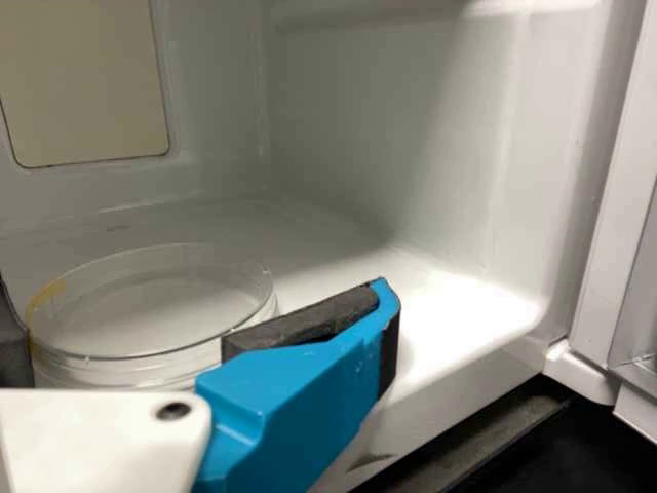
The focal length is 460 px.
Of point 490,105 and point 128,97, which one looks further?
point 128,97

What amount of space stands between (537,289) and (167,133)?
290mm

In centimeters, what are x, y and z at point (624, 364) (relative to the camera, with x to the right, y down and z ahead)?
(11.6, 4.7, 18.0)

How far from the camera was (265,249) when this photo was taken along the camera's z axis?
28.1cm

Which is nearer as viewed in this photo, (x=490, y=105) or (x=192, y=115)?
(x=490, y=105)

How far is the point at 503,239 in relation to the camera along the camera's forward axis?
20.4 centimetres

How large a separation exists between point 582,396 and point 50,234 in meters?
0.332

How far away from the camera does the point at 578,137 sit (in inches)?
6.57

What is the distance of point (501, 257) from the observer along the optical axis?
0.678ft

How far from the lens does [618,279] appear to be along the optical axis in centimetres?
17.5

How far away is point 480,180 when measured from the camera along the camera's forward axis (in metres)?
0.207

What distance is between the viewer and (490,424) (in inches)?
7.82

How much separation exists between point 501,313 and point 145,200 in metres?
0.282

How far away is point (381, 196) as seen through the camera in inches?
10.86

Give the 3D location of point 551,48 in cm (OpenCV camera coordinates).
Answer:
(8.1, -7.0, 16.6)

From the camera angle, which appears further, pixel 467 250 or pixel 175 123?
pixel 175 123

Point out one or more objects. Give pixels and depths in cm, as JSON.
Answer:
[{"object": "incubator", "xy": [430, 153], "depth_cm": 23.1}, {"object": "dish", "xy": [145, 308], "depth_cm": 20.3}]

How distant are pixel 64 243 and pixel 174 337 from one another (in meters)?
0.162
